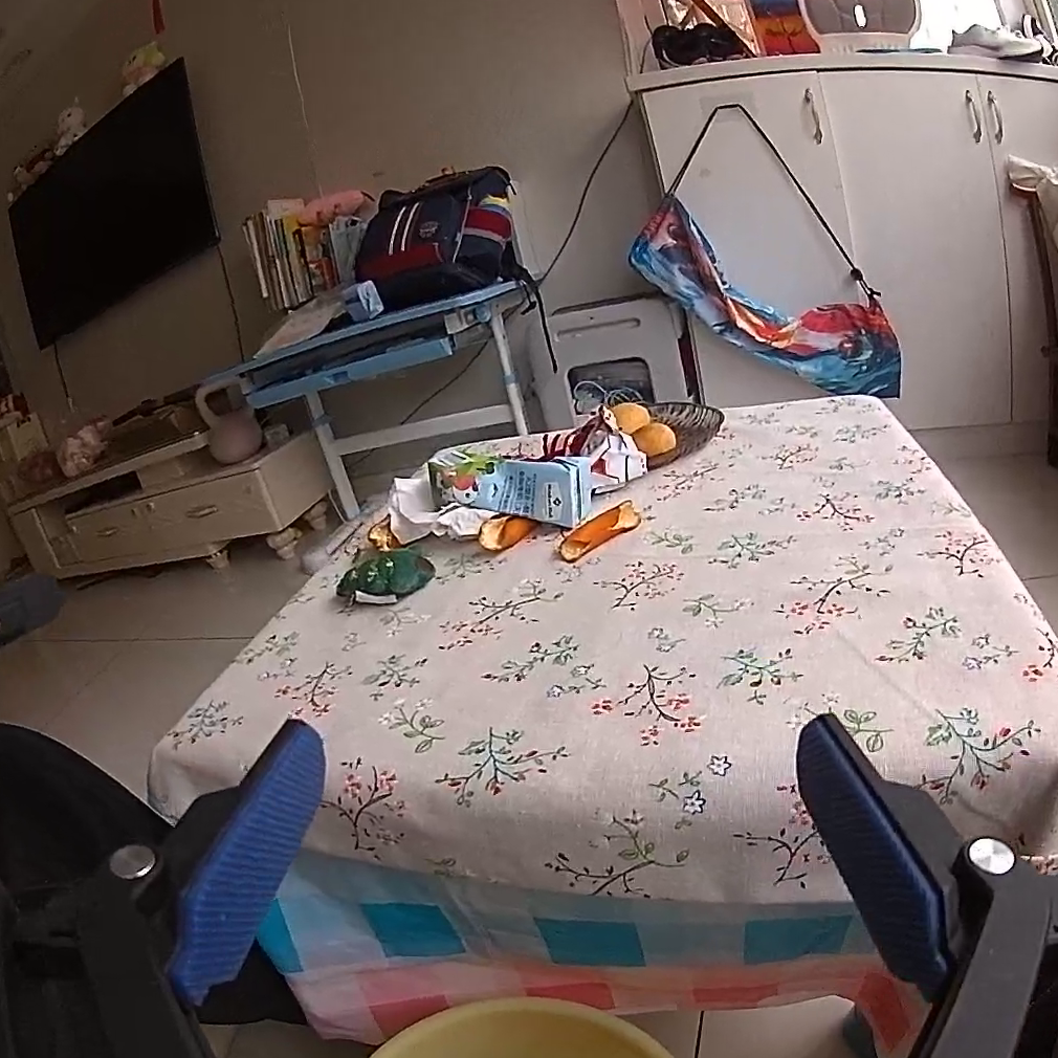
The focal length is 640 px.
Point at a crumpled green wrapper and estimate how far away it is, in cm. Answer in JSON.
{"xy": [386, 576], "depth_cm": 42.9}
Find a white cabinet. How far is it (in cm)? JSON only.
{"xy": [876, 220], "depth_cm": 115.5}
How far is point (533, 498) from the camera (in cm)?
47.0
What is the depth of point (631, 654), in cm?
32.5
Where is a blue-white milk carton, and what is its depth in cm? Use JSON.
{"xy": [530, 487], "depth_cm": 47.2}
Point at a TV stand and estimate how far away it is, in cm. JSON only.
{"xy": [174, 503], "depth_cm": 172.7}
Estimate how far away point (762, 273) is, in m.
1.275
